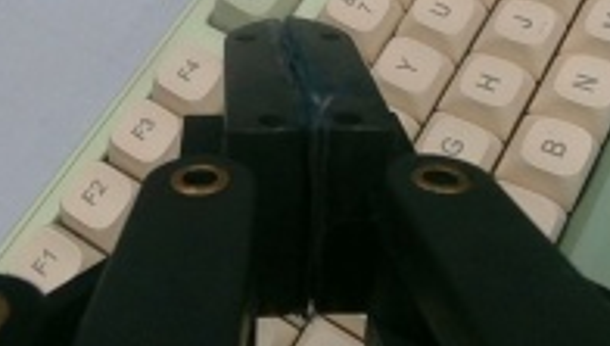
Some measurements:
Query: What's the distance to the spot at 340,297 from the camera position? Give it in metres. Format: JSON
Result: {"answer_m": 0.094}
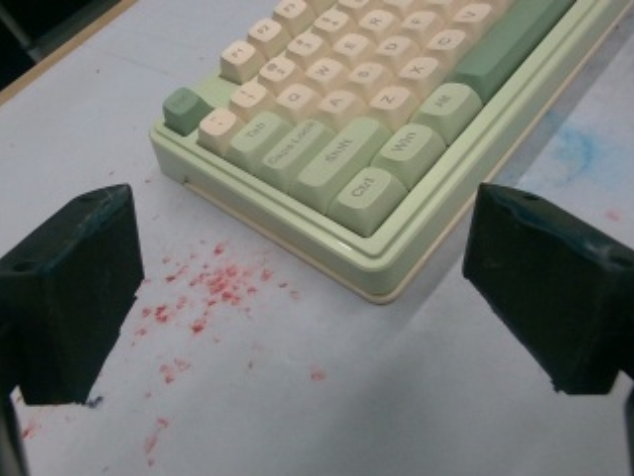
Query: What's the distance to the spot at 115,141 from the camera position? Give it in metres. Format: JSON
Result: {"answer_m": 0.263}
